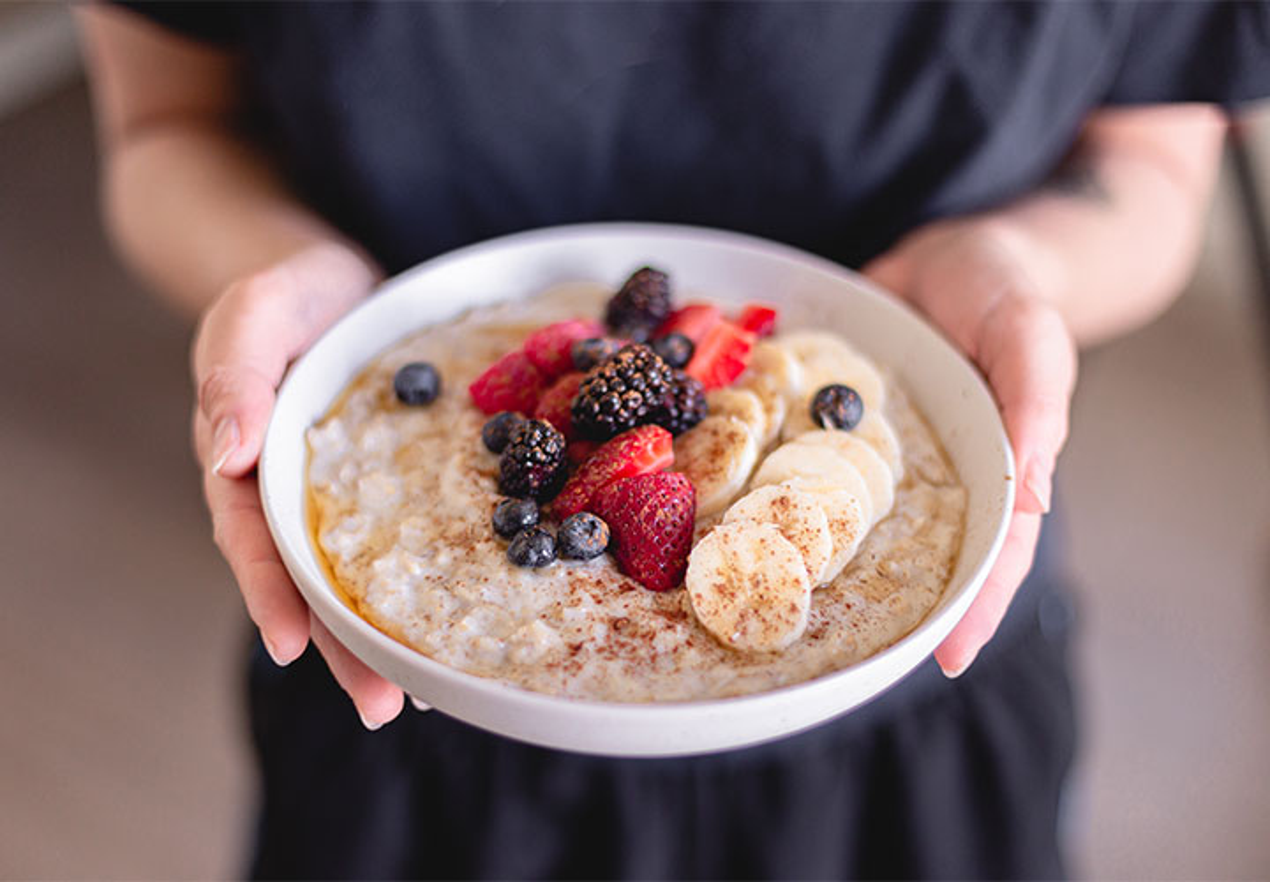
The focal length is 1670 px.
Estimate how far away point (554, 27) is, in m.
0.460
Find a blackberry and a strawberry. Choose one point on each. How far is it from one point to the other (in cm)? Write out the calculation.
Blackberry: pixel (621, 392), depth ≈ 40.8 cm
Strawberry: pixel (614, 466), depth ≈ 40.2 cm
Offset across the image ≈ 1.8 cm
Depth offset = 40.8 − 40.2 = 0.6 cm
Distance = √(offset across the image² + depth offset²) = √(1.8² + 0.6²) = 1.9 cm
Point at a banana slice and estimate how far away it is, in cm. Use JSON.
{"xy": [748, 586], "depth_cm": 37.6}
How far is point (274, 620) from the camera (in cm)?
38.1
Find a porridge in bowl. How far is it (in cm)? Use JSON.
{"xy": [641, 475], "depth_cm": 40.1}
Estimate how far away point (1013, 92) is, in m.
0.469
